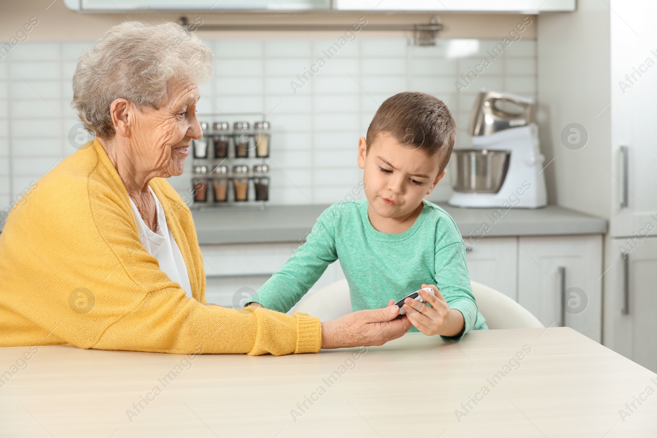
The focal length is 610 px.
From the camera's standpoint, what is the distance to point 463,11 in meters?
2.25

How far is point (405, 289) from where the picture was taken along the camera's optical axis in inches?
46.4

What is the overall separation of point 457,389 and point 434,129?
482mm

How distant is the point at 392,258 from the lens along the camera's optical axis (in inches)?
46.9

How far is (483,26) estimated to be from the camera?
258cm

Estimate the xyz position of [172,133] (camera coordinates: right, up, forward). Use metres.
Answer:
(-0.28, 0.15, 1.09)

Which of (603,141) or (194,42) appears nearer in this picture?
(194,42)

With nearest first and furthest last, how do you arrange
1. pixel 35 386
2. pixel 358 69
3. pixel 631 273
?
pixel 35 386
pixel 631 273
pixel 358 69

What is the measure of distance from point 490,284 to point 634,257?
19.7 inches

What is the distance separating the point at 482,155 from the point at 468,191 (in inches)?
6.0

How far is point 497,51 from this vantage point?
2.60 meters

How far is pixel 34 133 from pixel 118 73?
65.6 inches

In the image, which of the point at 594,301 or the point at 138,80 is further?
the point at 594,301

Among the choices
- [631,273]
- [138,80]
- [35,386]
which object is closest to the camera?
[35,386]

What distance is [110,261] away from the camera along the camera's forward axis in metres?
0.89

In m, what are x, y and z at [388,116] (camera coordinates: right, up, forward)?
(0.11, 0.19, 1.12)

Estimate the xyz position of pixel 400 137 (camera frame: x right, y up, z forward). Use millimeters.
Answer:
(130, 146, 1084)

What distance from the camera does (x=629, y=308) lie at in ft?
7.00

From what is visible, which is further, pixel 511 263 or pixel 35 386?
pixel 511 263

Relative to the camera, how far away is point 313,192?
8.63 feet

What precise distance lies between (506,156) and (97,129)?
171cm

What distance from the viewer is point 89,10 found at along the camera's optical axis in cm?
217

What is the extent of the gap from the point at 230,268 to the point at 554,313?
1162 mm
